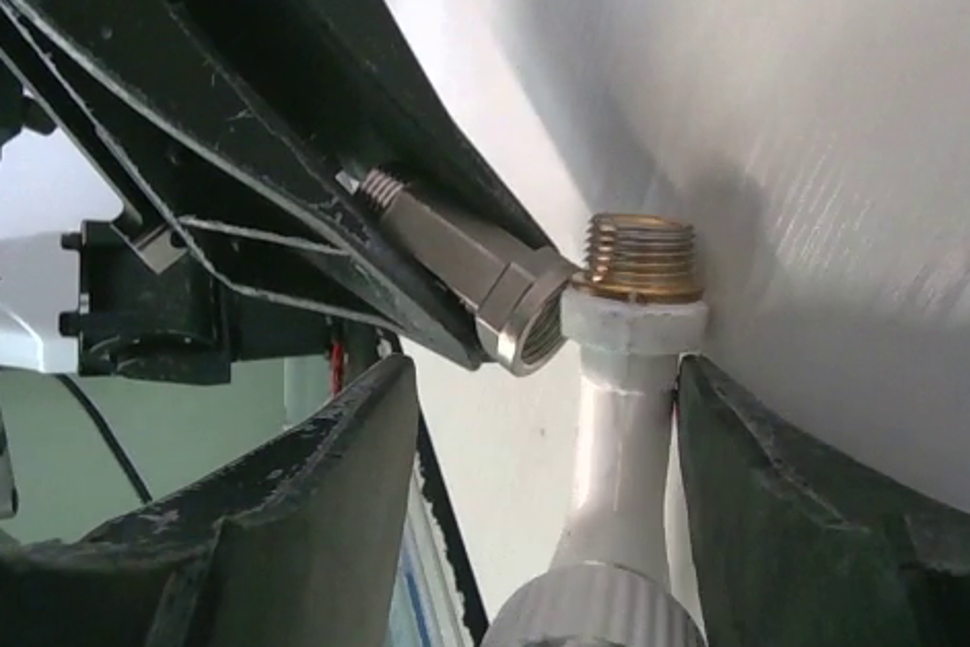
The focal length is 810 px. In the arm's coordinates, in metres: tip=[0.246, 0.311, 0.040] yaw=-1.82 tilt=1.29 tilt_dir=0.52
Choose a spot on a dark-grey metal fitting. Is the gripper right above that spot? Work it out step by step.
Dark-grey metal fitting: pixel (509, 281)
Where the gripper would land: (588, 366)
Error right in the picture ≈ -0.017 m
Error up in the picture ≈ 0.014 m
Picture right, in the arm's axes = (cos(yaw), sin(yaw)) = (cos(-1.82), sin(-1.82)) = (-0.247, -0.969)
Picture up, in the arm's axes = (-sin(yaw), cos(yaw)) = (0.969, -0.247)
Move = error right * picture right + error up * picture up = -0.017 * (-0.247, -0.969) + 0.014 * (0.969, -0.247) = (0.018, 0.013) m
New position = tip + move = (0.246, 0.311) + (0.018, 0.013) = (0.264, 0.324) m
Distance to move = sqrt(0.018^2 + 0.013^2) = 0.022 m
Lined up (within 0.02 m)? 0.022 >= 0.02, so no
